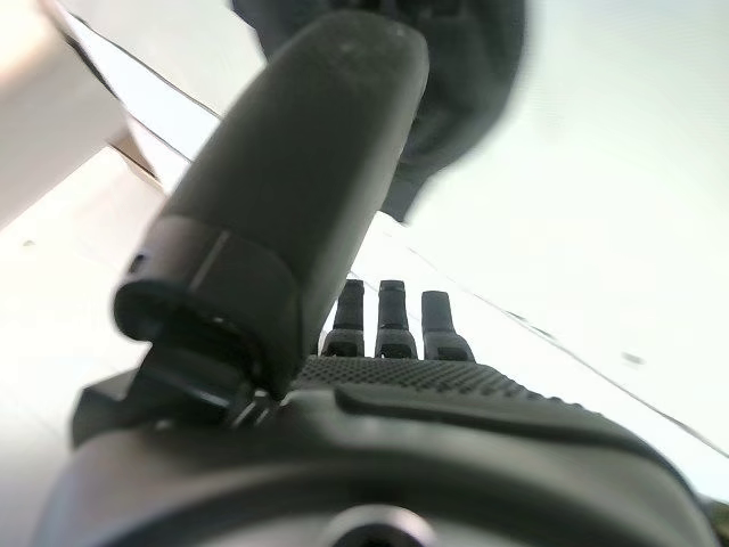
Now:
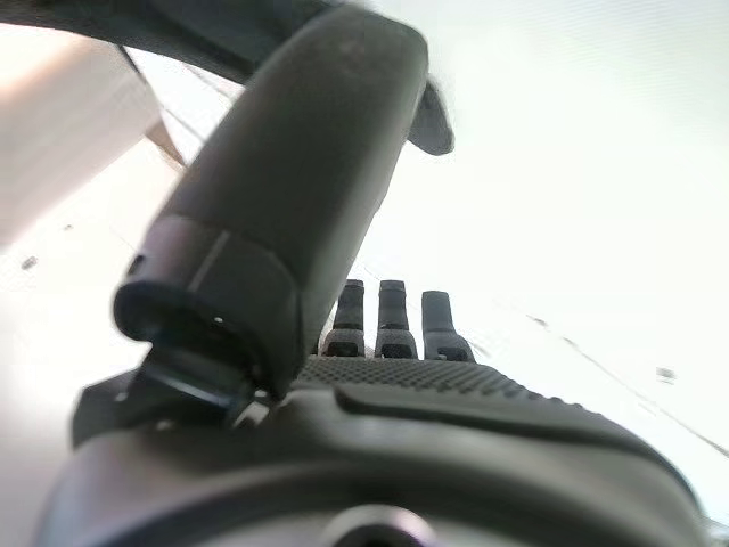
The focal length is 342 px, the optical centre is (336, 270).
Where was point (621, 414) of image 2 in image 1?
[595, 400]
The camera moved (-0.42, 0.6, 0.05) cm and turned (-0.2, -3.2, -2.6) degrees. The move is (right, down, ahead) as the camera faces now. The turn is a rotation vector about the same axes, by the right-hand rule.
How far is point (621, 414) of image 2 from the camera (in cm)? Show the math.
In image 1: (595, 400)
Lens distortion: small
Corrected for the turn = (595, 400) rotated by (0.2, 3.2, 2.6) degrees = (619, 417)
Disparity in y = 417 - 414 = 3 px, too small to triangulate
Estimated depth ≈ 64.2 cm
